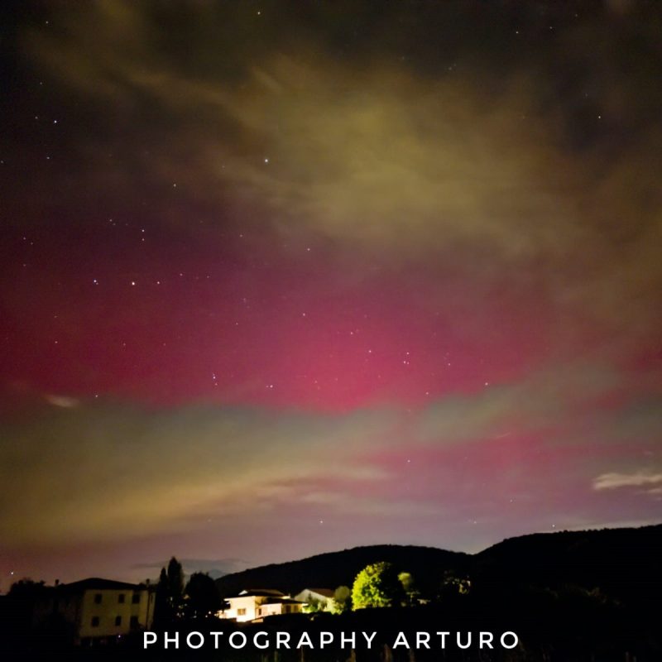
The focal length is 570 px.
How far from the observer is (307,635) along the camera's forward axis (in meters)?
29.6

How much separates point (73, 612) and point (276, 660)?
49172 mm

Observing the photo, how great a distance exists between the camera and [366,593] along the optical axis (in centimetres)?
6150

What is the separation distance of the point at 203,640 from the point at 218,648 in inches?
60.9

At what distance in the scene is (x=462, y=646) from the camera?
21.7 meters

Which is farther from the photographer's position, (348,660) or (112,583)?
(112,583)

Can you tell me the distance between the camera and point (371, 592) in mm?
61094

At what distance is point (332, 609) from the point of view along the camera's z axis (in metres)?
76.4

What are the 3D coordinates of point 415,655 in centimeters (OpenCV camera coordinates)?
(340, 1303, 2288)

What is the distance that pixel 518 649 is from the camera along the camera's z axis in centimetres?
1956

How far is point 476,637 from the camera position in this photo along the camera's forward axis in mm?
24625

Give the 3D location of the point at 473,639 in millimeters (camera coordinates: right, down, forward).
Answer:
(6107, 13188, 24391)

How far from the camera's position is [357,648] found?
27.1 metres

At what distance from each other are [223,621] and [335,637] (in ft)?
100

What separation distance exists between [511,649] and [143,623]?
59.9 m

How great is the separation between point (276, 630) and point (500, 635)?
19034 millimetres

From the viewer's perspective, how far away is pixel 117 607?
2501 inches

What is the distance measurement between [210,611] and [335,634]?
48791 mm

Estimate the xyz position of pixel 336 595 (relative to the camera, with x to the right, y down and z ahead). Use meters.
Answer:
(0.69, 33.83, 72.94)
